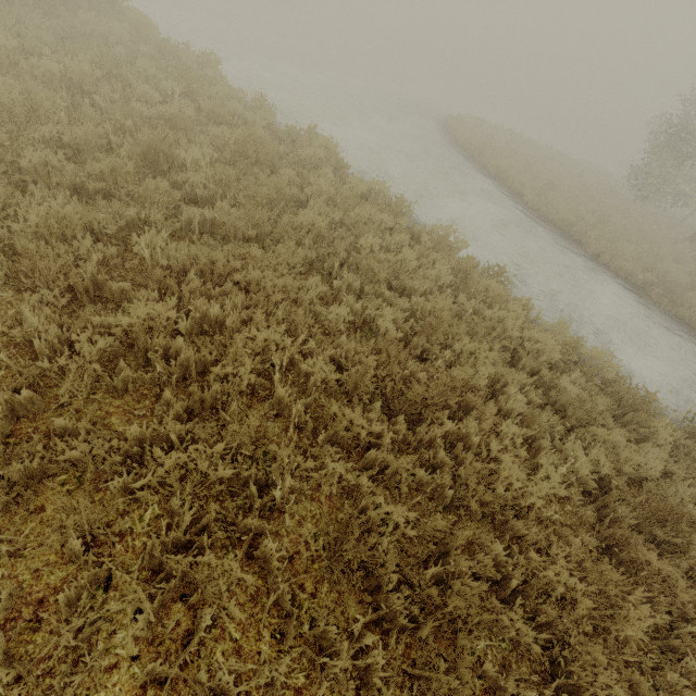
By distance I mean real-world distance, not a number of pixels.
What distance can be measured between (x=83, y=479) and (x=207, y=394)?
118cm

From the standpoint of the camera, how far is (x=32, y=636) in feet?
6.81

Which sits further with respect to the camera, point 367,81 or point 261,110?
point 367,81

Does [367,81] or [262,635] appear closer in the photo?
[262,635]

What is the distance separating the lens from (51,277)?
336 centimetres

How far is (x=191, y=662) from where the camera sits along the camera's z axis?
2236 mm

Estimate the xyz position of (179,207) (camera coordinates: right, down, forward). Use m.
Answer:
(-2.67, -2.24, 5.53)

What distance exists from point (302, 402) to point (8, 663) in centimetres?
245

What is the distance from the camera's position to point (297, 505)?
10.2 feet

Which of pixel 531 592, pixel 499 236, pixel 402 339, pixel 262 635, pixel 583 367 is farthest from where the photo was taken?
pixel 499 236

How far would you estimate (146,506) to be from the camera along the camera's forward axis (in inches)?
107

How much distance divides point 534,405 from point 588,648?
2.91 metres

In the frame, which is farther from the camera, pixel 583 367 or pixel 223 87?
pixel 223 87

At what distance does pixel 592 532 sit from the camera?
3861 mm

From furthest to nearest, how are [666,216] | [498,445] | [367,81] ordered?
[666,216]
[367,81]
[498,445]

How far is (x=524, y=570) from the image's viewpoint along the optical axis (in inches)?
121

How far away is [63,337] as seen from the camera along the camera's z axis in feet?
10.3

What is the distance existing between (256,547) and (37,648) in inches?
52.4

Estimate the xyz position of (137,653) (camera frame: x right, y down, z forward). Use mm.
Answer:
(-1318, 1911, 2180)

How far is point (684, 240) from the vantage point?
1956 centimetres

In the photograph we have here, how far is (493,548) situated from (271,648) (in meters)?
2.11

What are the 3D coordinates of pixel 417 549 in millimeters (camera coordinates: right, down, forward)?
(642, 1875, 3234)

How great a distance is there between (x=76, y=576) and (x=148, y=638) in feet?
2.07
